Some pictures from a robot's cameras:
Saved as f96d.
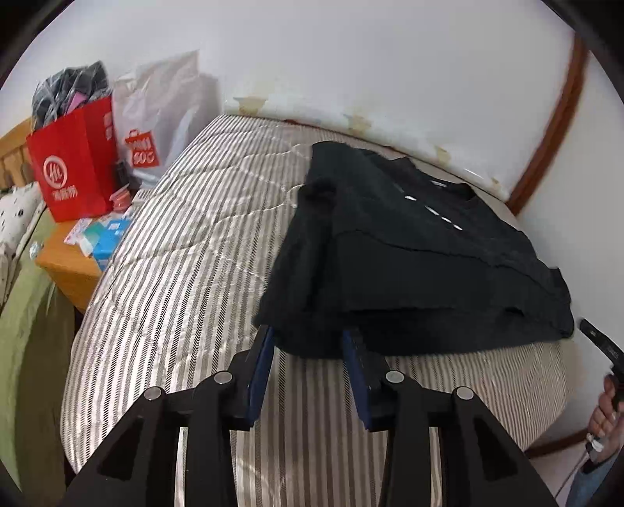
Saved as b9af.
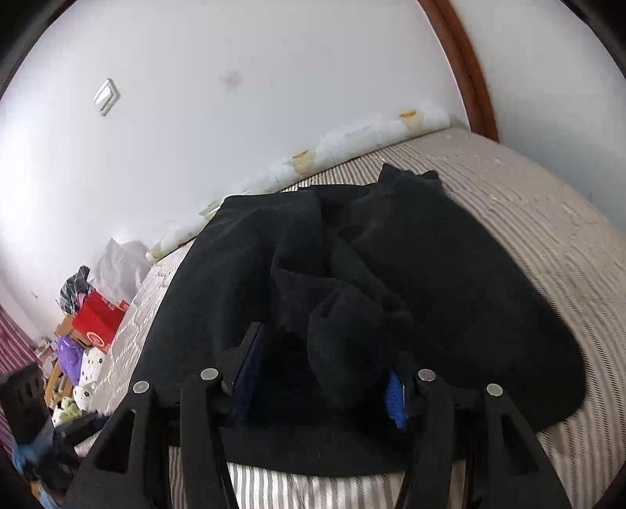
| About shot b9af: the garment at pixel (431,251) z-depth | 6.9 inches |
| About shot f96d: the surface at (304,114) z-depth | 17.9 inches |
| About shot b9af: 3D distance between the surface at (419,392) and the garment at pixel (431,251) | 5.2 inches |
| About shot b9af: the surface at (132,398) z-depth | 2.0 inches |
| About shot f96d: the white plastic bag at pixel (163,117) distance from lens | 13.8 inches |
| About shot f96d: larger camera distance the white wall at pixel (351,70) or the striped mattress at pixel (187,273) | The white wall |
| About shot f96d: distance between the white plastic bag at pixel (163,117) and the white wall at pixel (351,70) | 16.2 inches |
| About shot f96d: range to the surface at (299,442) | 4.9 inches |
